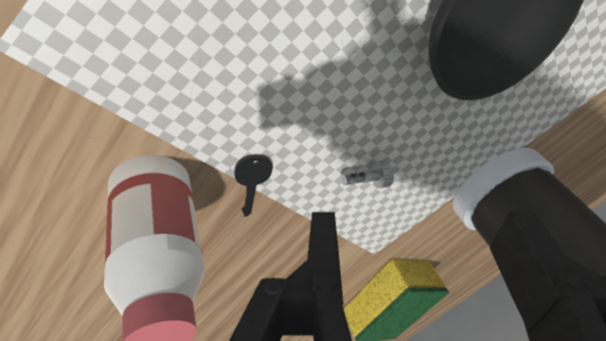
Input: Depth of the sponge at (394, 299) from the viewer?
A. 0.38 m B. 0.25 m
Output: A. 0.38 m
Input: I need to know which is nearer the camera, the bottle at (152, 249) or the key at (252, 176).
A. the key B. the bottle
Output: B. the bottle
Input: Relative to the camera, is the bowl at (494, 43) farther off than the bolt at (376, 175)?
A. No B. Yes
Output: A. No
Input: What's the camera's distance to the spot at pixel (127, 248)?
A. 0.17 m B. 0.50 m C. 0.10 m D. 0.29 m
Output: A. 0.17 m
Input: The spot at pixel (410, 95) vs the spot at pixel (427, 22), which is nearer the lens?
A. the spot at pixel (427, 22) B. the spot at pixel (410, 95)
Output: A. the spot at pixel (427, 22)
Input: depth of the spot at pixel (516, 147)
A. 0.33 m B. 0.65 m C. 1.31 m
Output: A. 0.33 m
